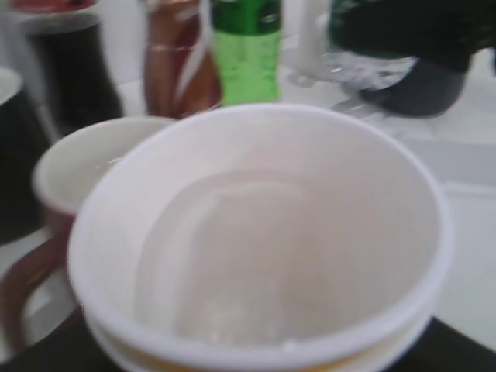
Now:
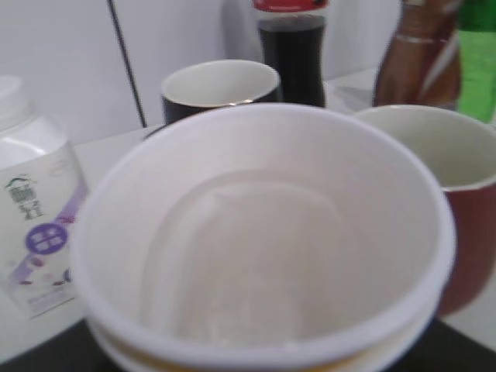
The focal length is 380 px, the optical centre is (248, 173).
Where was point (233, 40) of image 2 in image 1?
[20, 41]
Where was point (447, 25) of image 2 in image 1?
[189, 32]
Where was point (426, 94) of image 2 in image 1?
[182, 99]
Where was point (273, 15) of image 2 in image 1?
[33, 16]
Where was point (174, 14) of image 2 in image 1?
out of view
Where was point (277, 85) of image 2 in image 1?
[16, 100]
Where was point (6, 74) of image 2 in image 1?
out of view
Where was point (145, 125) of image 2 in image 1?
out of view
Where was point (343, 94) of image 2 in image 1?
hidden
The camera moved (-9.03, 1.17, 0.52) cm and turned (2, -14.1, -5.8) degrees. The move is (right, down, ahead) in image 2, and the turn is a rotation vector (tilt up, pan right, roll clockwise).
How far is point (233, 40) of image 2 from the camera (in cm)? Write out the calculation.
Match in image 1: (20, 41)
Lens distortion: small
With the camera's turn undone = (20, 41) rotated by (-2, 14.1, 5.8) degrees = (146, 53)
Shift in x = 146 - 233 = -87 px
Pixels from centre = 146 - 248 = -102 px
Depth = (focal length * move right - pixels from centre * move ahead) / shift = (380 * (-9.03) - (-102) * 0.52) / (-87) = (-3431.4 - (-53.04)) / (-87) = -3378.36 / (-87) = 38.8 cm
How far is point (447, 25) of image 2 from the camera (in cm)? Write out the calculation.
Match in image 1: (189, 32)
Lens distortion: small
With the camera's turn undone = (189, 32) rotated by (-2, 14.1, 5.8) degrees = (297, 47)
Shift in x = 297 - 447 = -150 px
Pixels from centre = 297 - 248 = 49 px
Depth = (focal length * move right - pixels from centre * move ahead) / shift = (380 * (-9.03) - 49 * 0.52) / (-150) = (-3431.4 - 25.48) / (-150) = -3456.88 / (-150) = 23.0 cm
